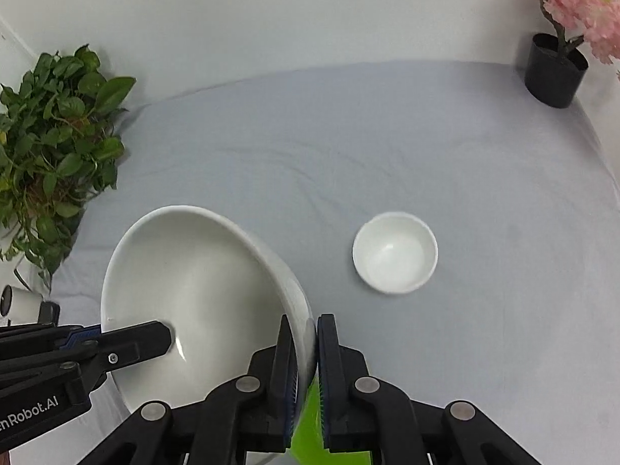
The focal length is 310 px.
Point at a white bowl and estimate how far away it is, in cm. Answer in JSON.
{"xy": [396, 246], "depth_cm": 48.1}
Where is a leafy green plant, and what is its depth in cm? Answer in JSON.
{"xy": [49, 155], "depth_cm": 60.9}
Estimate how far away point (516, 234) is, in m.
0.432
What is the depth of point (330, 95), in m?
0.686
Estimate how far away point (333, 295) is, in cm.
47.8
